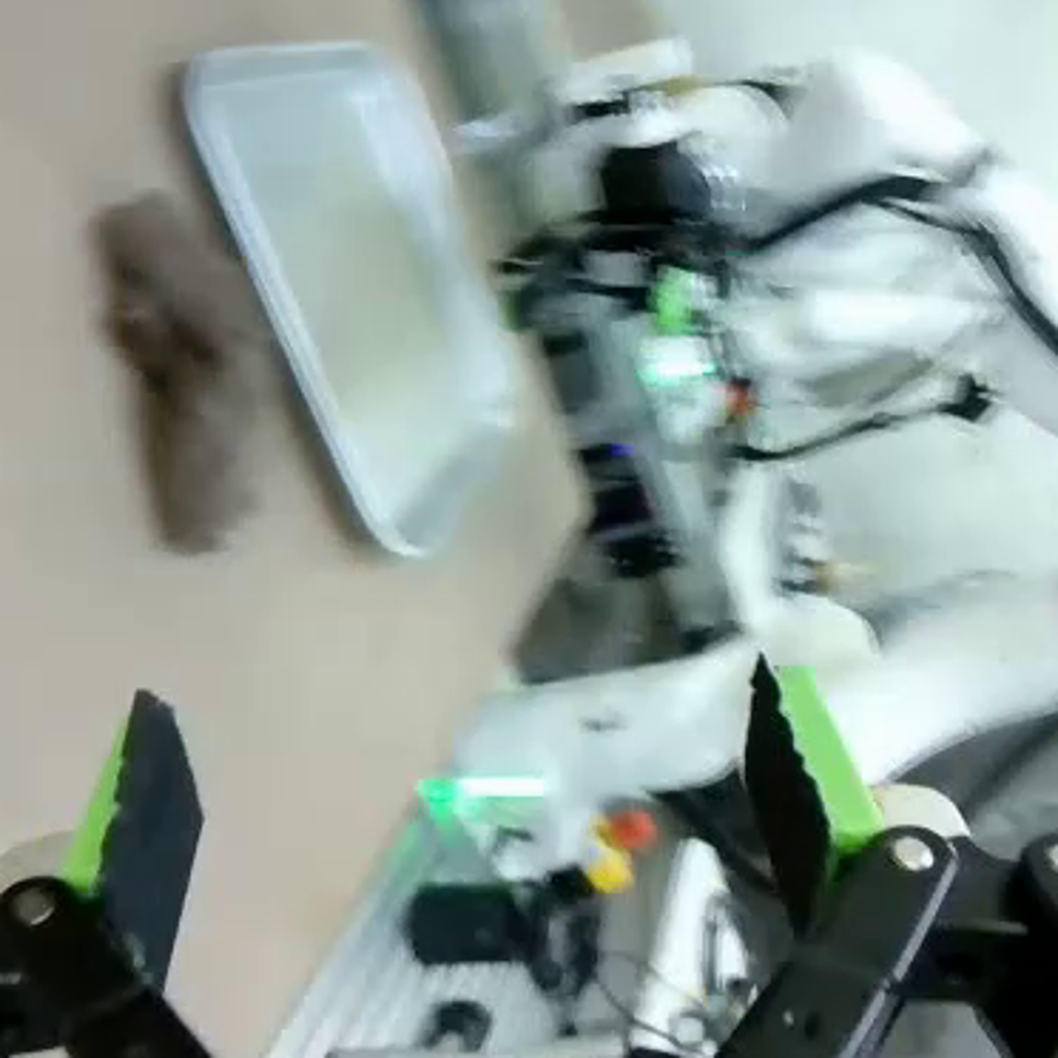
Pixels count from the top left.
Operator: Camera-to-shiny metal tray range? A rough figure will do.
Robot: 75 centimetres.
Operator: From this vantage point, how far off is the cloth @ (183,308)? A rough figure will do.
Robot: 53 centimetres.
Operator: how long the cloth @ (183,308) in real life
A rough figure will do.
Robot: 19 centimetres.
